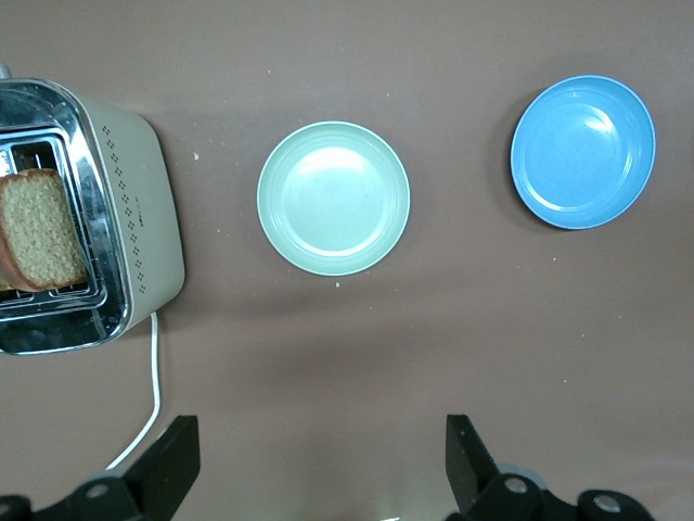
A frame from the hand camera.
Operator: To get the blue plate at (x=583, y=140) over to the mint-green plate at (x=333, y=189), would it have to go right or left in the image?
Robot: left
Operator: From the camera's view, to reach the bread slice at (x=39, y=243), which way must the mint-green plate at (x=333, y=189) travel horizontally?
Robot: left
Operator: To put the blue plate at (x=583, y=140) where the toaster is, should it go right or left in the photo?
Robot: left
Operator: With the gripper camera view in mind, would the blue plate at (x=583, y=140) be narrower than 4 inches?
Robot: nope
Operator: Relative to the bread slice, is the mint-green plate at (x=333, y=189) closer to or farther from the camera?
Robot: farther
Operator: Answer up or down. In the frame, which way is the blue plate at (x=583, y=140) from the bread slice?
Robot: up
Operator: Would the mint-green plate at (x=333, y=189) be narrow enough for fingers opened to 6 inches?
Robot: nope
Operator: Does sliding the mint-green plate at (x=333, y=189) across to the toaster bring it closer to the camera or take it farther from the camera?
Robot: closer
